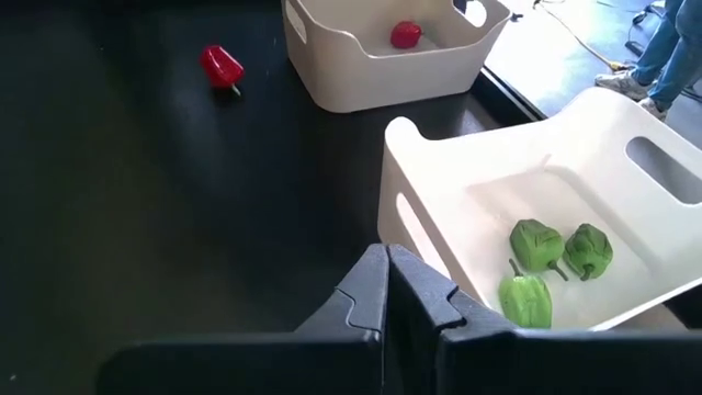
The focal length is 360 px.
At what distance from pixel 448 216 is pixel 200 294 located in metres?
0.174

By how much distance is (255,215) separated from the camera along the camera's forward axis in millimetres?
246

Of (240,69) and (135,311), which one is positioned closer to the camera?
(135,311)

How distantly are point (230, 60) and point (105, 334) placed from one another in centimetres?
23.5

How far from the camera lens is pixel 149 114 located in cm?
29.5

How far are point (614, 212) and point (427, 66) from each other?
0.193 meters

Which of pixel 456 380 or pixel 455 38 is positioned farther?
pixel 455 38

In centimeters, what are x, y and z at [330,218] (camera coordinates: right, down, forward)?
(-1.9, 1.5, 25.3)

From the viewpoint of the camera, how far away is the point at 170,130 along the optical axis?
0.943 ft

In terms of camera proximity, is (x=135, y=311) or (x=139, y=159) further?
(x=139, y=159)

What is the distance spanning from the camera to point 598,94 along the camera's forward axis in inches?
10.00

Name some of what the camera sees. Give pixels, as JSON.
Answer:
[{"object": "beige basket", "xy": [383, 49]}]

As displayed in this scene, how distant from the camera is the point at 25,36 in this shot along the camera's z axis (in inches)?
13.45

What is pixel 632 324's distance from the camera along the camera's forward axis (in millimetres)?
227

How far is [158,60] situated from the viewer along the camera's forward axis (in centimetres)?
34.5

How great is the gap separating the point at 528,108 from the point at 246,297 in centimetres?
31.0

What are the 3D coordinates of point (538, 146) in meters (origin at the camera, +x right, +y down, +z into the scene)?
(0.142, -0.041, 0.278)

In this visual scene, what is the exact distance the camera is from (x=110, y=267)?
0.209 metres
